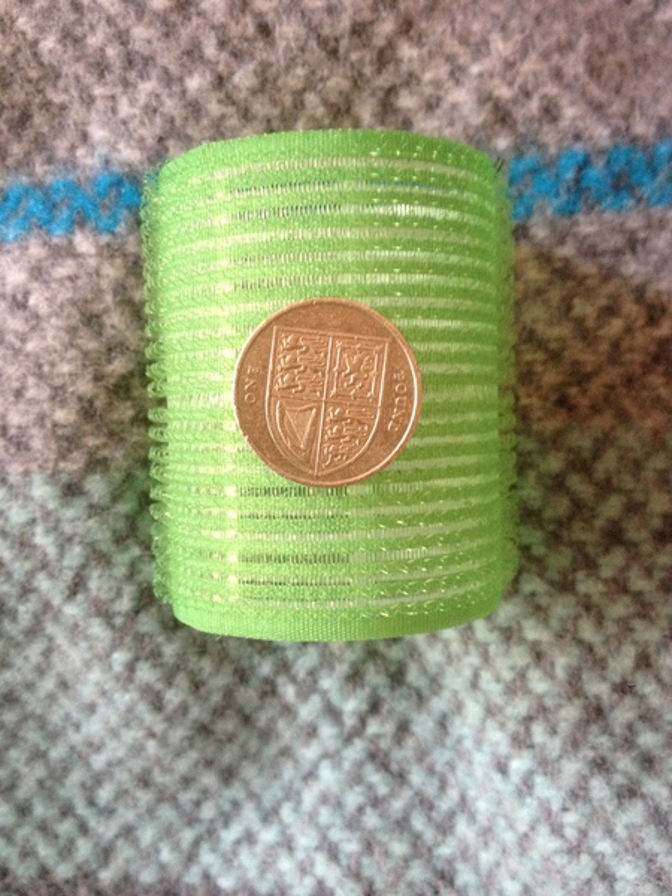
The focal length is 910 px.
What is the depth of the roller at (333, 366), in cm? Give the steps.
Edges: (330, 129), (330, 641)
True size ≈ 7.7 cm
Apparent size = 641 - 129 = 512 px
Distance from the camera = focal length · true size / apparent size = 910 · 7.7 / 512 = 13.7 cm
